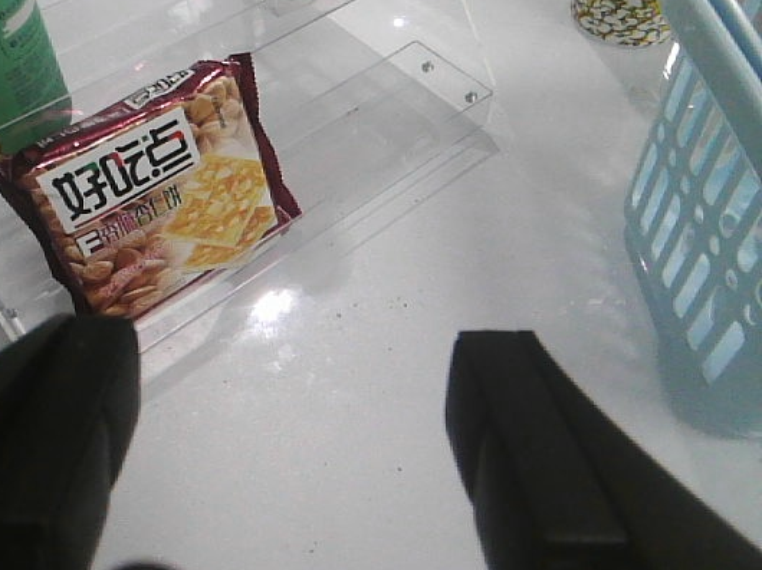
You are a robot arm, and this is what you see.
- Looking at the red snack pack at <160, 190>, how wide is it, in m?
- 0.134 m
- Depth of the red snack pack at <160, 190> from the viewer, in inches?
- 14.5 in
